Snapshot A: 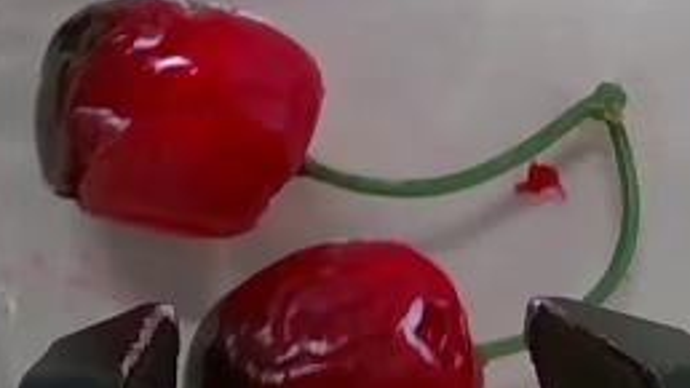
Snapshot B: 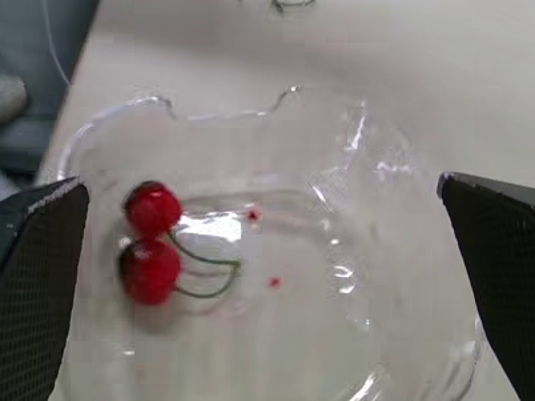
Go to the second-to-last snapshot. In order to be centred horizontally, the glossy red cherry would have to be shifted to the right.
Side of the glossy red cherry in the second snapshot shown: left.
